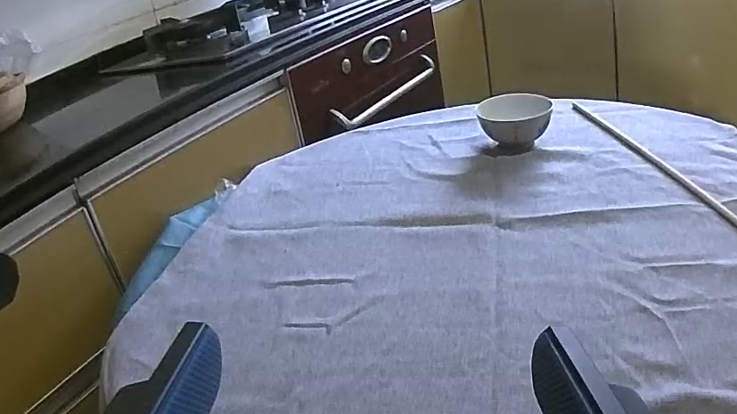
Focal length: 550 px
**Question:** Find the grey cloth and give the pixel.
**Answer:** (453, 287)

